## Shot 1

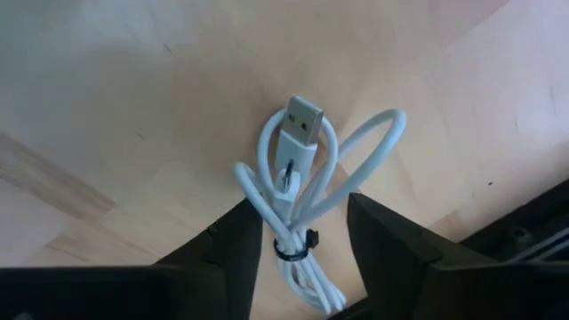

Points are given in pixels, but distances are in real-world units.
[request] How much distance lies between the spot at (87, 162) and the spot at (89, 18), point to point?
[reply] ~0.046 m.
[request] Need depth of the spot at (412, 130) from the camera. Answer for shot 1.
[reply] ~0.117 m.
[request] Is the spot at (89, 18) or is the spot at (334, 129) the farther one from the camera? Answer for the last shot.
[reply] The spot at (334, 129).
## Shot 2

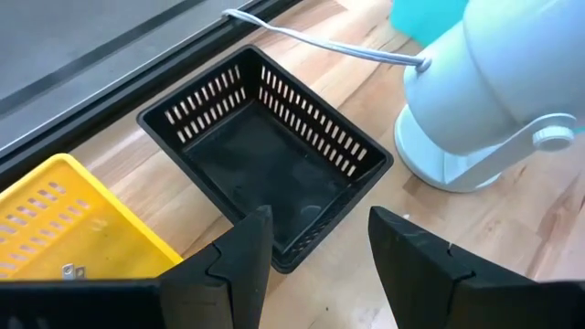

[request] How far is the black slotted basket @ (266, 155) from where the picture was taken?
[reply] ~0.266 m.
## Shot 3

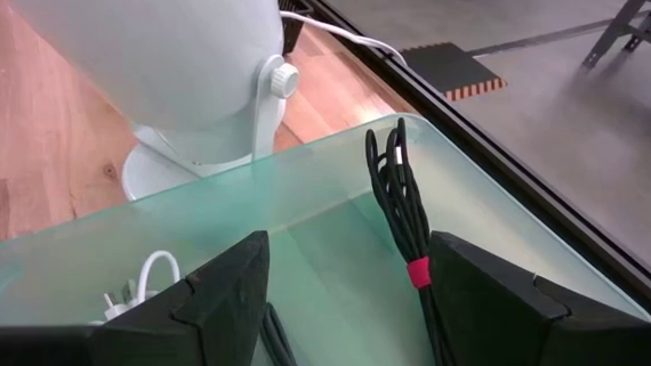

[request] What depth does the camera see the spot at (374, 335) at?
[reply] ~0.217 m.
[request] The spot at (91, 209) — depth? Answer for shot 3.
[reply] ~0.244 m.
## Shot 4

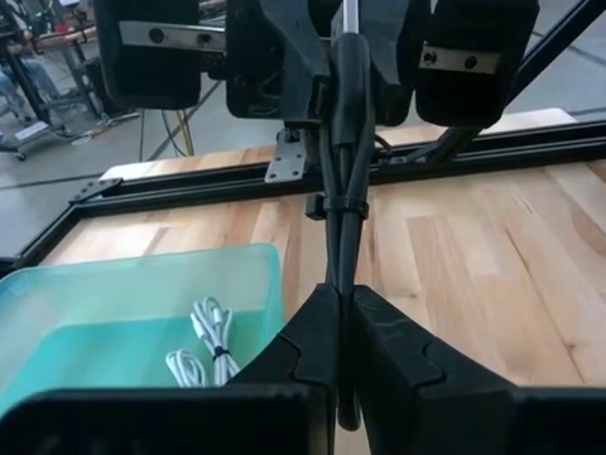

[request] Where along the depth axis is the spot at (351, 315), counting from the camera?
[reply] ~0.091 m.
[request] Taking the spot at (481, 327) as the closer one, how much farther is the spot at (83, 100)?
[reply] ~3.477 m.
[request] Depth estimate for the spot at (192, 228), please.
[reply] ~0.517 m.
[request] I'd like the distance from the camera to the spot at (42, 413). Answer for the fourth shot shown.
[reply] ~0.035 m.
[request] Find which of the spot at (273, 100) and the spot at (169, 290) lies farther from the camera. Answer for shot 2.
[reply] The spot at (273, 100).
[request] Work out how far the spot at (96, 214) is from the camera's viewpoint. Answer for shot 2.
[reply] ~0.229 m.
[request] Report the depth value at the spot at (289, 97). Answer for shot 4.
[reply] ~0.138 m.
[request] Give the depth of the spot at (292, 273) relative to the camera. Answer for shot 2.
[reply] ~0.223 m.
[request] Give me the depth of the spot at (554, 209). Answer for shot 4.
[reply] ~0.427 m.
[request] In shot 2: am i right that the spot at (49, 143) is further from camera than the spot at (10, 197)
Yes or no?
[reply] Yes.
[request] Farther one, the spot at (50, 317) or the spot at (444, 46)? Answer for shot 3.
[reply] The spot at (444, 46).
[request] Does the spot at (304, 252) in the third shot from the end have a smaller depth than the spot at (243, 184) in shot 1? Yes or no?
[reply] No.
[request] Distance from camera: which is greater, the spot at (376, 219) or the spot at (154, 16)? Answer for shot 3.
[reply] The spot at (376, 219).
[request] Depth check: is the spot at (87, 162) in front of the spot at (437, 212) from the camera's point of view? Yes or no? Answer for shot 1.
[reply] Yes.
